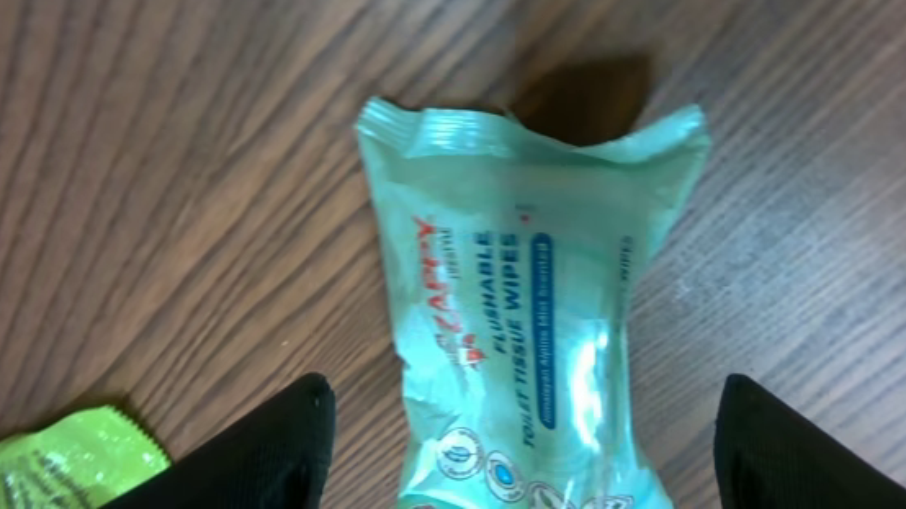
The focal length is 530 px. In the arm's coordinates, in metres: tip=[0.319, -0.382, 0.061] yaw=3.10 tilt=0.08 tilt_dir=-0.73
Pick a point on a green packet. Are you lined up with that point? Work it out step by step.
Green packet: at (524, 220)
Going straight down, the gripper lands at: (520, 319)
Offset right in the picture ~ 0.000 m
Offset up in the picture ~ 0.023 m
Picture right, in the arm's axes = (cos(yaw), sin(yaw)) = (cos(3.10), sin(3.10)) = (-0.999, 0.042)
Picture up, in the arm's axes = (-sin(yaw), cos(yaw)) = (-0.042, -0.999)
Move = offset right * picture right + offset up * picture up = 0.000 * (-0.999, 0.042) + 0.023 * (-0.042, -0.999) = (-0.001, -0.023) m
New position = tip + move = (0.319, -0.382) + (-0.001, -0.023) = (0.318, -0.405) m
Distance to move = sqrt((-0.001)**2 + (-0.023)**2) = 0.023 m
Lined up (within 0.02 m)? 0.023 >= 0.02, so no
